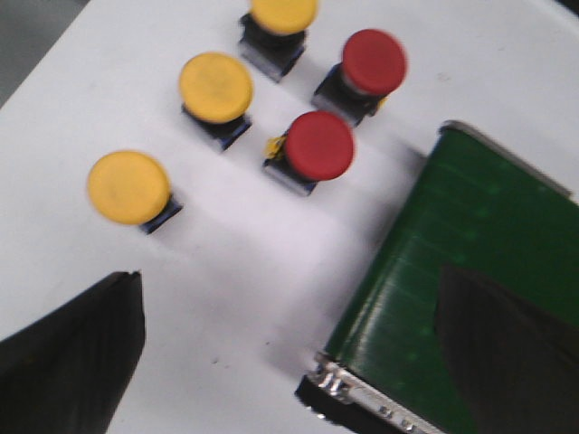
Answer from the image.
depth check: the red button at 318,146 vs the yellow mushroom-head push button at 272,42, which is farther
The yellow mushroom-head push button is more distant.
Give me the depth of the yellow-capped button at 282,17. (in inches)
Roughly 9.5 inches from the viewpoint.
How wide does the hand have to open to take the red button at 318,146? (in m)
0.037 metres wide.
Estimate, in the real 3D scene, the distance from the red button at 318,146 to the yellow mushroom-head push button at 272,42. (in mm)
The distance is about 80 millimetres.
